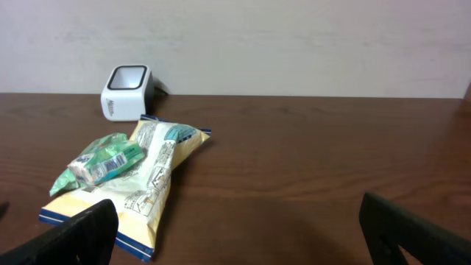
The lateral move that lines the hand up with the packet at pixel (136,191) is 11.1 centimetres left.
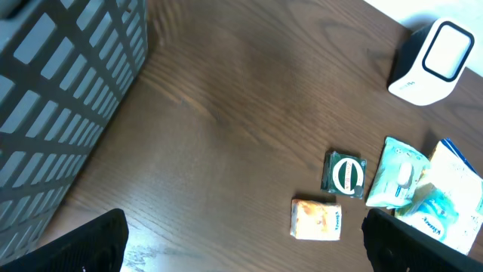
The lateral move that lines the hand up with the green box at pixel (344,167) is 15.9 centimetres right.
